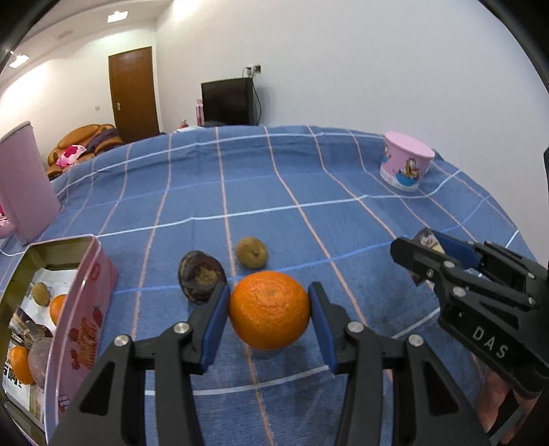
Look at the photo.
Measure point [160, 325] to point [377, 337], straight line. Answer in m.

About 0.147 m.

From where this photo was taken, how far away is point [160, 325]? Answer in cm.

Around 13.6 cm.

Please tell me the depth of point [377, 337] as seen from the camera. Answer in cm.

I'd estimate 6.8 cm.

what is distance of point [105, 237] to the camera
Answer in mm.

Point [105, 237] sits about 210 mm away.

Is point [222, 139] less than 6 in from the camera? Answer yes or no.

no

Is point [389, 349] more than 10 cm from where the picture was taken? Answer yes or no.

no

